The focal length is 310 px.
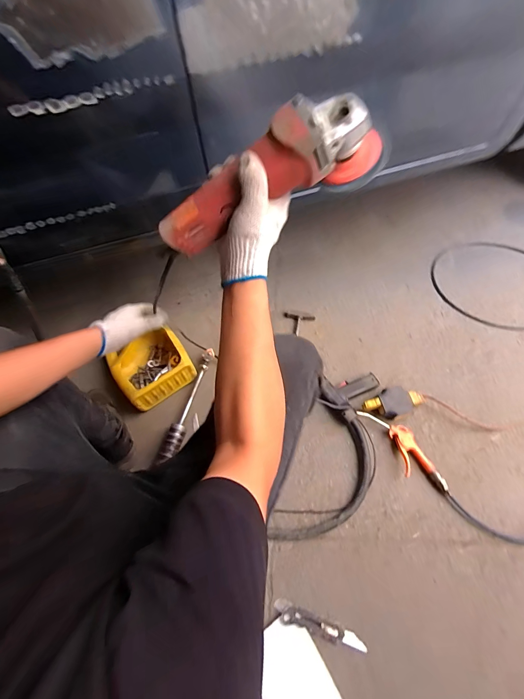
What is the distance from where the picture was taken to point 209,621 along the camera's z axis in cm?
17.6

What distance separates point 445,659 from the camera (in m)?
0.642

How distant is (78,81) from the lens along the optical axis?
48.3 centimetres

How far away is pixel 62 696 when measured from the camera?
14.1 cm

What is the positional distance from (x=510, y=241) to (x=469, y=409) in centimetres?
79.4

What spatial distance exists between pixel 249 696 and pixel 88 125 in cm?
73.9

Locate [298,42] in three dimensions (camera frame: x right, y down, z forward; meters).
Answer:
(0.060, -0.513, 0.523)

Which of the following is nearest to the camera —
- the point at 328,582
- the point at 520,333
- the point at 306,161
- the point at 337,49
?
the point at 306,161

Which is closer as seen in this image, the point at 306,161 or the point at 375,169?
the point at 306,161

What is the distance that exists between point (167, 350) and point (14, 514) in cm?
64.8

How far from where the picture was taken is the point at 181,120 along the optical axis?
0.574m

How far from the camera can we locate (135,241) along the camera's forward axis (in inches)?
30.12

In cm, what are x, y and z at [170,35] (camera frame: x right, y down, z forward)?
(-13.7, -46.8, 46.5)

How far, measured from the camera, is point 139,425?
2.960 ft

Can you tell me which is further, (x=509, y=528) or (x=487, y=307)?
(x=487, y=307)

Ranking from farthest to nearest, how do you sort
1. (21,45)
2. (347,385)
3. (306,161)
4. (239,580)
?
(347,385)
(21,45)
(306,161)
(239,580)

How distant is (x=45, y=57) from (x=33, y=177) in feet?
0.653

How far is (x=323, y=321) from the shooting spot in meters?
1.049

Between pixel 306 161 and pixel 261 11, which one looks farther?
pixel 261 11

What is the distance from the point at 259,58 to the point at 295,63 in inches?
2.67

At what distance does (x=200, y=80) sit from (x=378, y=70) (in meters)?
0.351

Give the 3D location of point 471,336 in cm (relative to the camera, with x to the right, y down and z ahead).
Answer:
(69.2, -4.3, 103.4)

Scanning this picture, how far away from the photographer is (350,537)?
75.0 cm
